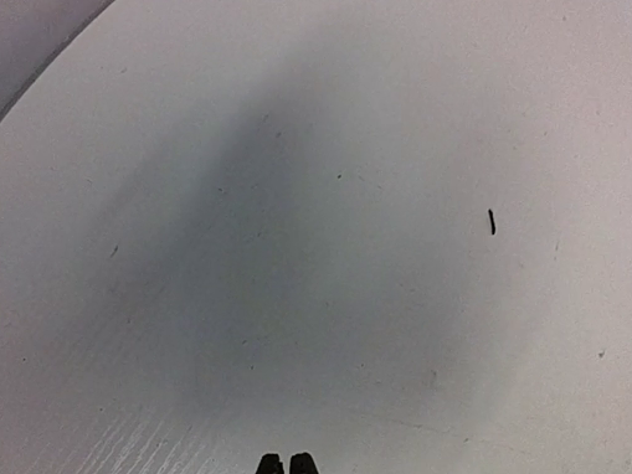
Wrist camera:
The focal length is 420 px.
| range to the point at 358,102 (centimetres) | 20.3 |
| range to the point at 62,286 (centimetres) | 16.8 |
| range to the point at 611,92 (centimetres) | 22.8 |
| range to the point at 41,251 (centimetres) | 17.0 |
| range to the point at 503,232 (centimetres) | 19.4 |
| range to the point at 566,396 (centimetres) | 17.8 |
